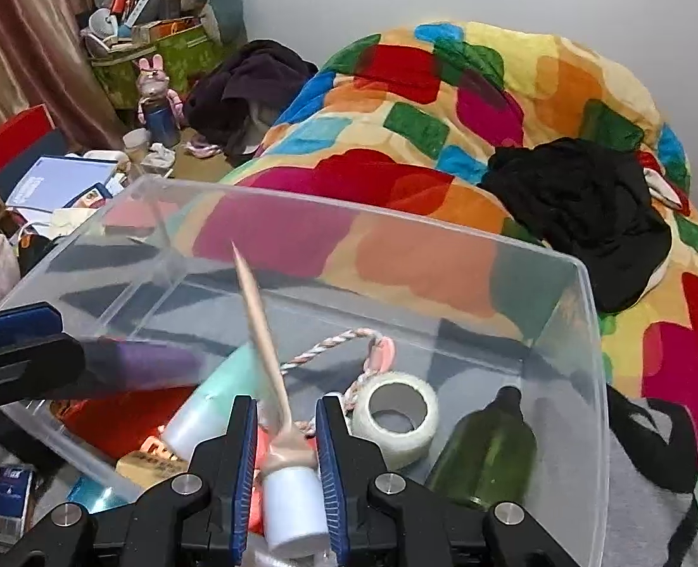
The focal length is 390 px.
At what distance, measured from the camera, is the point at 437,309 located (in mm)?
215

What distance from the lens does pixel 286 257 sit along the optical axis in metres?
0.227

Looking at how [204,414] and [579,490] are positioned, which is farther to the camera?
[204,414]

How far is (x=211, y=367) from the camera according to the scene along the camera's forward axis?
20.2 centimetres

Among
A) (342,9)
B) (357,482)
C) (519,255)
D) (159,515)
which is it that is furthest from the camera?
(342,9)

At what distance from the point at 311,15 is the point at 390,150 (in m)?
1.329

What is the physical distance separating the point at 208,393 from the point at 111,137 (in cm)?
189.9

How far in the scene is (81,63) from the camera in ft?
4.254

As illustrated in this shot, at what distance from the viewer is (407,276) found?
20.8cm

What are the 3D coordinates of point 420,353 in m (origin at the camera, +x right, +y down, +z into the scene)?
(0.041, 0.038, 0.217)

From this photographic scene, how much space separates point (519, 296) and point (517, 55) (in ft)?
2.147

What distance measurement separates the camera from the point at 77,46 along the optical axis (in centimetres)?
126.5

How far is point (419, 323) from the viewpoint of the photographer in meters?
0.224

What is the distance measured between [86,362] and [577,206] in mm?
561

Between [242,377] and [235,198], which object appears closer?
[242,377]

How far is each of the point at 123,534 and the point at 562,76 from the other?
82.2 centimetres

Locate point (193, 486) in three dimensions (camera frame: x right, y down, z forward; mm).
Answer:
(-31, 42, 69)

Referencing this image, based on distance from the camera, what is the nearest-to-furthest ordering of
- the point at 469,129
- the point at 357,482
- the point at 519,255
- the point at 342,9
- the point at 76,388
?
the point at 357,482, the point at 76,388, the point at 519,255, the point at 469,129, the point at 342,9

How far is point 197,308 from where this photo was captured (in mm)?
237

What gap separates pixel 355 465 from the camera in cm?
8.5

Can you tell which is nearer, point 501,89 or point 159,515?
point 159,515

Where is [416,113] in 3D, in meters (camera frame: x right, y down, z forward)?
(0.120, -0.281, 0.604)

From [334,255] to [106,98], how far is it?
6.290 ft
